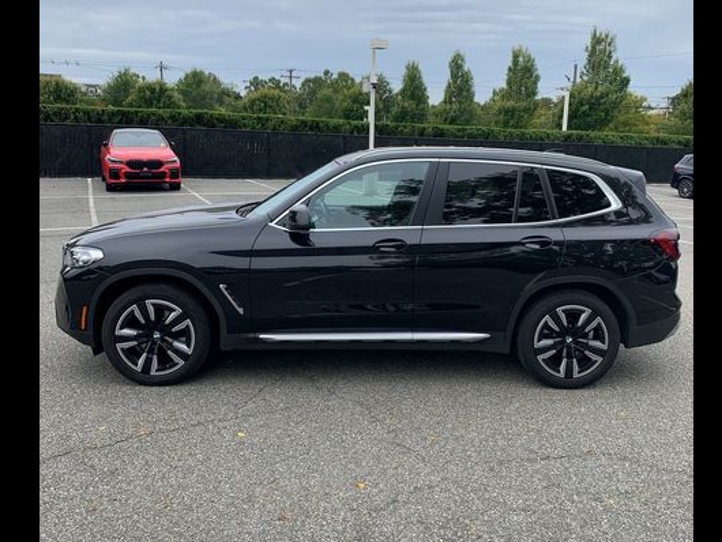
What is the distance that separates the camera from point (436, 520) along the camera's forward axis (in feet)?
10.1

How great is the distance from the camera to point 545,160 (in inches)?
192

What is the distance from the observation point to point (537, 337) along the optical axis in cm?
470

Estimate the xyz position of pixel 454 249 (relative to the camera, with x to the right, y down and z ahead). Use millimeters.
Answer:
(643, -146, 4586)

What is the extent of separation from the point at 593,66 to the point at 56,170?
111ft

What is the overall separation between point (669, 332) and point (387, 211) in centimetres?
222

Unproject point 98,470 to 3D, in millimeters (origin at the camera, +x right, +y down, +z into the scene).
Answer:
(-1358, 1033, 3493)

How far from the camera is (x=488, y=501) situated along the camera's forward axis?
3.26 m

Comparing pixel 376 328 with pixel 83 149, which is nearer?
pixel 376 328

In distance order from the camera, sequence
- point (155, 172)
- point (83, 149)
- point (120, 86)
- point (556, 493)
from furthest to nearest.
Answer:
1. point (120, 86)
2. point (83, 149)
3. point (155, 172)
4. point (556, 493)

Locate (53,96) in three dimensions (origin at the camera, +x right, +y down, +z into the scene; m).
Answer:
(-12.70, -7.24, 27.48)

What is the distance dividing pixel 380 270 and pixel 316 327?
592 millimetres

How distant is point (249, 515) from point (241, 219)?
2.21 metres

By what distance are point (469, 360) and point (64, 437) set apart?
2.96 metres

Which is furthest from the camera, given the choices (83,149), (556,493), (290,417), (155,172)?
(83,149)

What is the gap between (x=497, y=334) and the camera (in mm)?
4697

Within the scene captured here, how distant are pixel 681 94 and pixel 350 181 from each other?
4055 centimetres

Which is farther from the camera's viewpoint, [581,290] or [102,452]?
[581,290]

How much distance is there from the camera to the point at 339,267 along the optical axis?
14.9ft

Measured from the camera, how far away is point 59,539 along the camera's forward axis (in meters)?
2.90

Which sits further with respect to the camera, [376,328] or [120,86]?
[120,86]

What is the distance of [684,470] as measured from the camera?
362 centimetres

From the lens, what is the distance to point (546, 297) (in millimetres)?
4707
